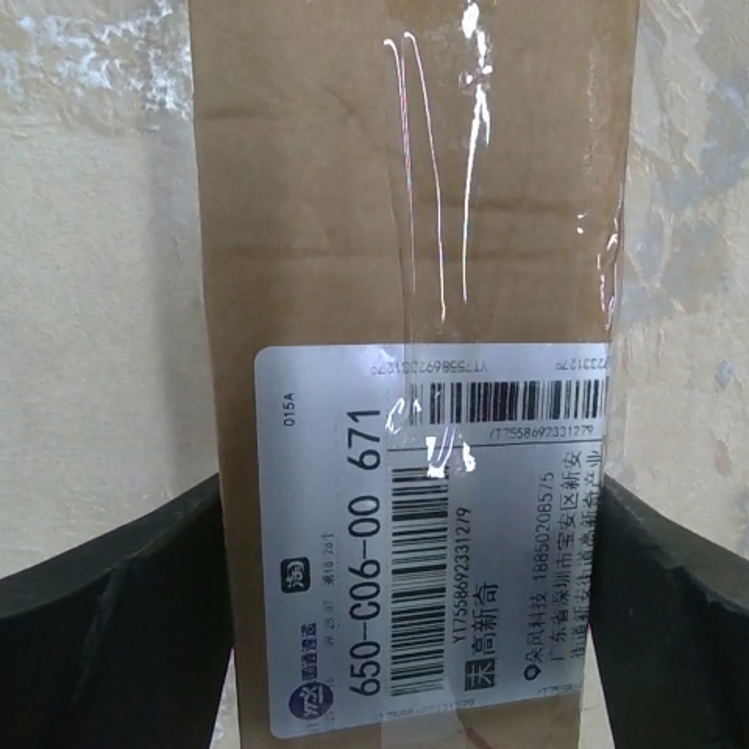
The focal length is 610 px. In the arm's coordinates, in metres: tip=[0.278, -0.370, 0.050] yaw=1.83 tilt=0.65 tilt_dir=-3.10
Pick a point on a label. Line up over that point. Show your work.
Label: at (431, 472)
Where the gripper would land: (416, 479)
Offset right in the picture: about -0.002 m
Offset up in the picture: about 0.017 m
Picture right, in the arm's axes = (cos(yaw), sin(yaw)) = (cos(1.83), sin(1.83)) = (-0.256, 0.967)
Picture up, in the arm's axes = (-sin(yaw), cos(yaw)) = (-0.967, -0.256)
Move = offset right * picture right + offset up * picture up = -0.002 * (-0.256, 0.967) + 0.017 * (-0.967, -0.256) = (-0.016, -0.006) m
Target = tip + move = (0.278, -0.370) + (-0.016, -0.006) = (0.262, -0.376) m
Length of the move = sqrt((-0.016)^2 + (-0.006)^2) = 0.017 m
Already lined up (within 0.02 m)? 0.017 < 0.02, so yes
